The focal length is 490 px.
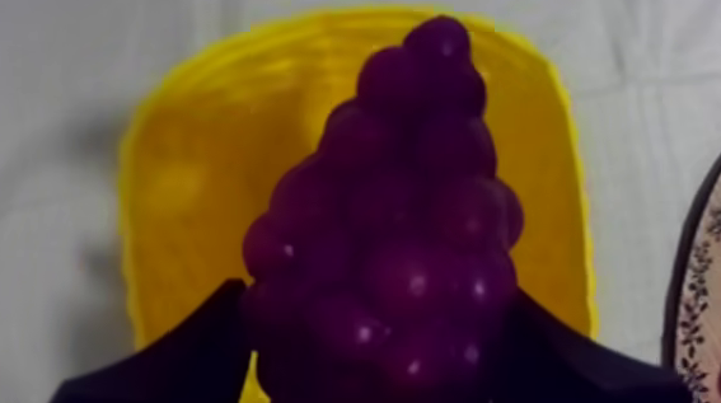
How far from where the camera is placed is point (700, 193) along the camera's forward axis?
286 millimetres

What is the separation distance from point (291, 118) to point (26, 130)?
223 mm

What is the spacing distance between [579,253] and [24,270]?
1.225ft

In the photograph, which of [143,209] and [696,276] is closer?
[143,209]

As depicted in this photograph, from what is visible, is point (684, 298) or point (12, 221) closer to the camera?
point (684, 298)

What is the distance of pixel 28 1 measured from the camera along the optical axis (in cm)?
32.3

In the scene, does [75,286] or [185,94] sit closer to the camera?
[185,94]

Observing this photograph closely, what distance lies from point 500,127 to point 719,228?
0.191m

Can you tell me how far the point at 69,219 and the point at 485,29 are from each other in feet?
0.992

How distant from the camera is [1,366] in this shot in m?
0.314

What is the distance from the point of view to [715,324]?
0.899 feet

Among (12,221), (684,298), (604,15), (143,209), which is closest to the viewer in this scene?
(143,209)

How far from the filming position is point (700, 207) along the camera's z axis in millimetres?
286

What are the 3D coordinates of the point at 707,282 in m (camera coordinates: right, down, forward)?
(0.239, 0.057, 0.274)

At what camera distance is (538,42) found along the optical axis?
0.975ft

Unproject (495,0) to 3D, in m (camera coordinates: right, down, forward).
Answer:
(0.090, -0.133, 0.300)

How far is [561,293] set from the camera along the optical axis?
7.92 inches

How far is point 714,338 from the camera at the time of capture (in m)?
0.274

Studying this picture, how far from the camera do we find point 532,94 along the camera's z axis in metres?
0.200

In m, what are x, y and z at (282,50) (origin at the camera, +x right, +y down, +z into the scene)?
(-0.035, -0.068, 0.212)

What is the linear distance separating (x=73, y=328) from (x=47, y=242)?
6.7 centimetres

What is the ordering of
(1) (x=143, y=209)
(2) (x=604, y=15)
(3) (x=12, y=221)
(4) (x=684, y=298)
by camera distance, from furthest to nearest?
(3) (x=12, y=221)
(2) (x=604, y=15)
(4) (x=684, y=298)
(1) (x=143, y=209)

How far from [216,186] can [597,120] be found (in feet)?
0.792
